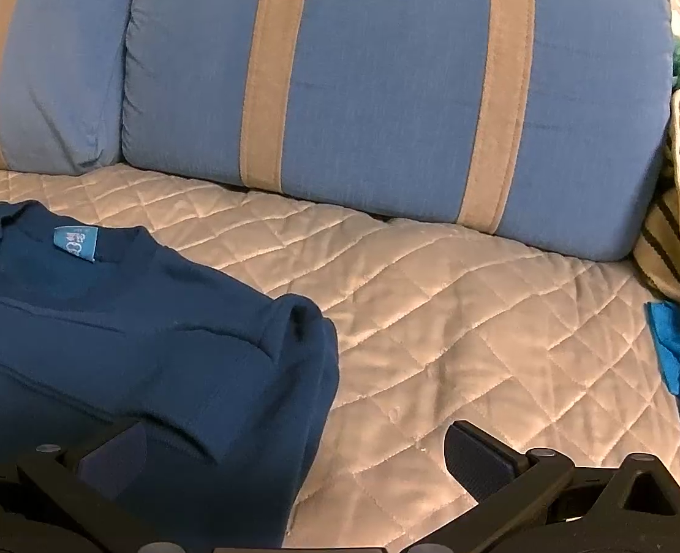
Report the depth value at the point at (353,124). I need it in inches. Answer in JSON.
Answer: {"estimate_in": 16.2}
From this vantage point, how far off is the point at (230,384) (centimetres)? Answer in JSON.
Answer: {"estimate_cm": 23.9}
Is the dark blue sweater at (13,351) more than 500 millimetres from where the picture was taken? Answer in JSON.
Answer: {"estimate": false}
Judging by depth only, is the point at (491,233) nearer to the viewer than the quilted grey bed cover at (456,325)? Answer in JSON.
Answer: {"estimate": false}
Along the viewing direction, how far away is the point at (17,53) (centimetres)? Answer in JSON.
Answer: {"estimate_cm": 40.8}
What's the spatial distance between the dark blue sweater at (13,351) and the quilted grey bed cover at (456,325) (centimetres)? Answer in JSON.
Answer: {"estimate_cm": 31.2}
